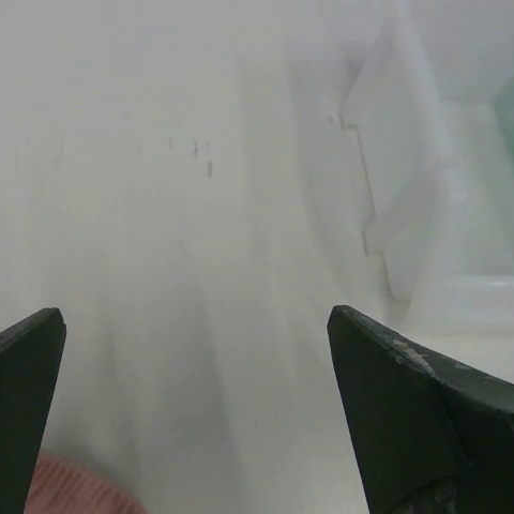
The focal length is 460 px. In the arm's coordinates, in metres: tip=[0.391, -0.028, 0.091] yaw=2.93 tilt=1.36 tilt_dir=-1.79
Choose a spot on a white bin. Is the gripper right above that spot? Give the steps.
White bin: pixel (496, 106)
Spot straight below the gripper: (190, 375)
Offset right in the picture: about 0.203 m
Offset up in the picture: about 0.180 m
Picture right, in the arm's axes = (cos(yaw), sin(yaw)) = (cos(2.93), sin(2.93)) = (-0.978, 0.210)
Picture up, in the arm's axes = (-sin(yaw), cos(yaw)) = (-0.210, -0.978)
Move = offset right * picture right + offset up * picture up = 0.203 * (-0.978, 0.210) + 0.180 * (-0.210, -0.978) = (-0.236, -0.133) m
Target = tip + move = (0.391, -0.028) + (-0.236, -0.133) = (0.155, -0.161) m
Length of the move = sqrt((-0.236)^2 + (-0.133)^2) = 0.271 m
Lined up (within 0.02 m)? 0.271 >= 0.02, so no
